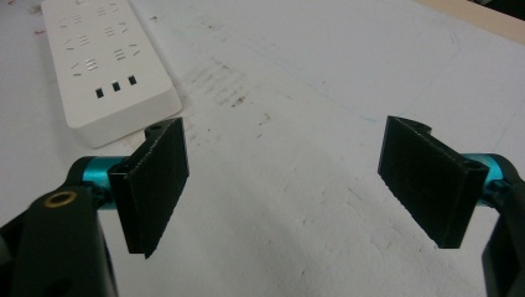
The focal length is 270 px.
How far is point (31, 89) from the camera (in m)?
0.270
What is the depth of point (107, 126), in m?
0.215
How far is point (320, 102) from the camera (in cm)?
24.5
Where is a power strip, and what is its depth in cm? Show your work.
Location: (105, 61)
Edges: (57, 79), (148, 40)
Apparent size = √((148 − 57)² + (79 − 40)²) = 99 px
Actual size ≈ 8.5 cm
Depth = focal length × actual size / apparent size = 270 × 8.5 / 99 = 23.2 cm
